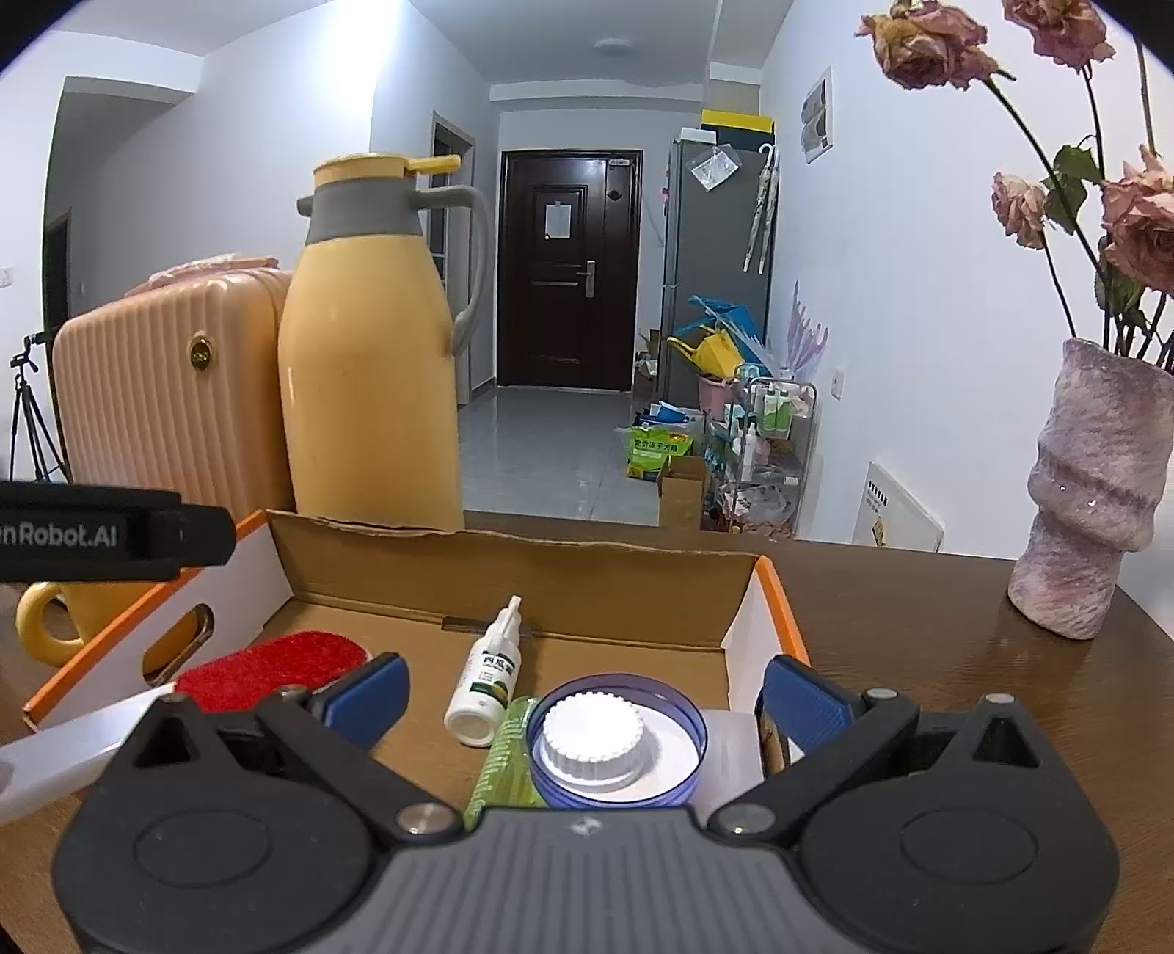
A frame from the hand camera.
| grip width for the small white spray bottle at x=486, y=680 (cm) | 2.7 |
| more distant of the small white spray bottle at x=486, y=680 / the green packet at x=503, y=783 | small white spray bottle |
